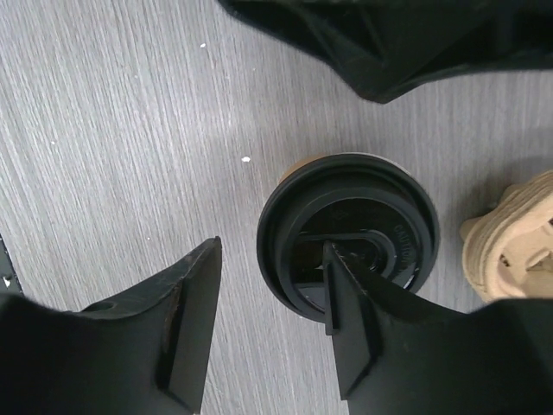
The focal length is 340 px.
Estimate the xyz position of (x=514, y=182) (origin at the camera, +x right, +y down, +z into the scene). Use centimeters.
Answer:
(18.7, -1.9, 26.4)

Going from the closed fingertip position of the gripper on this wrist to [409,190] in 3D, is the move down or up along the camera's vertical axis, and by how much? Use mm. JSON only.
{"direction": "up", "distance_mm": 25}

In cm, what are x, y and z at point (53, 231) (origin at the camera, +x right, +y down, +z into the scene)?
(-17.0, 1.8, 25.3)

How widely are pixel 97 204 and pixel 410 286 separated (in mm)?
220

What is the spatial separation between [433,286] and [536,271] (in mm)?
75

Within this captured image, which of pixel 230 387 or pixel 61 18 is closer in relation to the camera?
pixel 61 18

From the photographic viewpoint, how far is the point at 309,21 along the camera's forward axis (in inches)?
3.65

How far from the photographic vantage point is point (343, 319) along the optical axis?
0.107m

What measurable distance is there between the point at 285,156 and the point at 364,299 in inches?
6.94

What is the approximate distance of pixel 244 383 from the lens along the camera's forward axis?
304 mm

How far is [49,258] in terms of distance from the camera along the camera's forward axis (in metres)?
0.259

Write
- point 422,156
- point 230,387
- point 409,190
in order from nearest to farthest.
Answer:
point 409,190, point 422,156, point 230,387

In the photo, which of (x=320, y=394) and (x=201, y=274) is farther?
(x=320, y=394)

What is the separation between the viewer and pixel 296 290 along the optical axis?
156 mm

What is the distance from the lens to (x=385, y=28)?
0.082 metres

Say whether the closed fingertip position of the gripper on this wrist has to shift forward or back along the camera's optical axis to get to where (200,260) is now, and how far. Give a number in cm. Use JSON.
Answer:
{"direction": "back", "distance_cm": 3.7}

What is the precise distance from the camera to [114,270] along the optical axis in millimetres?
265

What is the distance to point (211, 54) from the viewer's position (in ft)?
0.739

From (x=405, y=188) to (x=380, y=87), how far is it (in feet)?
0.195

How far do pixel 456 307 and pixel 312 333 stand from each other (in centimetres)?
12.9

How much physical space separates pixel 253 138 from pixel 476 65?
0.190m

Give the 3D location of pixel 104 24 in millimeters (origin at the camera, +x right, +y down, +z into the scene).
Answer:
(-112, -118, 216)

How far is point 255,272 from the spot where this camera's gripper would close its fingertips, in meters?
0.129

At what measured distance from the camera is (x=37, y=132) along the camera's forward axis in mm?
233

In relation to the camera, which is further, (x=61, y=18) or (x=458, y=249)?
(x=458, y=249)

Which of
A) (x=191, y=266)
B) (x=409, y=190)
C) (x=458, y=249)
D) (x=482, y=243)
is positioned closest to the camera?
(x=191, y=266)

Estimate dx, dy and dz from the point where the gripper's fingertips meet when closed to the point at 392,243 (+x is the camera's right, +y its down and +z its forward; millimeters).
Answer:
(54, -2, 2)
